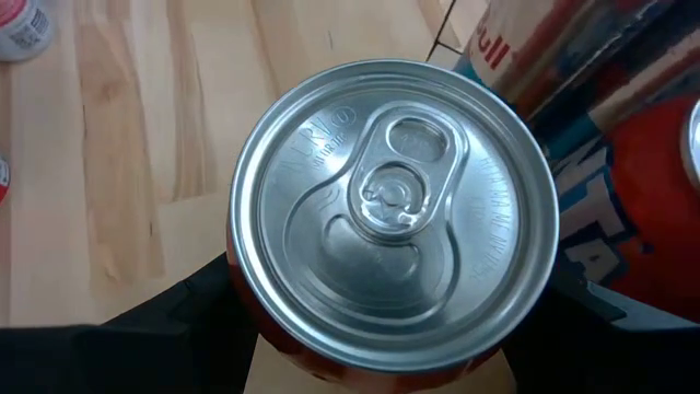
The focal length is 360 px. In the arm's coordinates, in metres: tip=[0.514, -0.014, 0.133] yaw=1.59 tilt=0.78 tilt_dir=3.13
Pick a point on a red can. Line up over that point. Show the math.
Red can: pixel (395, 208)
Where the gripper would land: (381, 254)
Offset right in the picture ~ -0.002 m
Offset up in the picture ~ -0.003 m
Picture right, in the arm's axes = (cos(yaw), sin(yaw)) = (cos(1.59), sin(1.59)) = (-0.019, 1.000)
Picture up, in the arm's axes = (-sin(yaw), cos(yaw)) = (-1.000, -0.019)
Move = offset right * picture right + offset up * picture up = -0.002 * (-0.019, 1.000) + (-0.003) * (-1.000, -0.019) = (0.003, -0.002) m
Target = tip + move = (0.514, -0.014) + (0.003, -0.002) = (0.517, -0.016) m
Length of the move = sqrt(0.003**2 + (-0.002)**2) = 0.004 m
Lined up before moving (within 0.02 m)? 0.004 < 0.02, so yes
